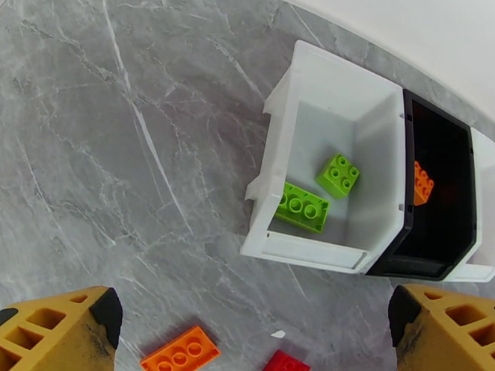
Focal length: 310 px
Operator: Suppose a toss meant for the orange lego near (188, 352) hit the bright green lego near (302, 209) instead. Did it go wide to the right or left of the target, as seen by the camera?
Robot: right
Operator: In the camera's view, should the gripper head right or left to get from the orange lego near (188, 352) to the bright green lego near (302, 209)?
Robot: right
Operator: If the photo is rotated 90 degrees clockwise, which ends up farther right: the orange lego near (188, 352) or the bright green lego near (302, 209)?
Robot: the bright green lego
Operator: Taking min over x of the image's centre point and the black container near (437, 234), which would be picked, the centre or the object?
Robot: the centre
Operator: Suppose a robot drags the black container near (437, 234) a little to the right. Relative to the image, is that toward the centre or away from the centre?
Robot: away from the centre
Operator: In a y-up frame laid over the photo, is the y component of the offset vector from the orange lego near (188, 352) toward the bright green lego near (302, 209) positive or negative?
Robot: positive
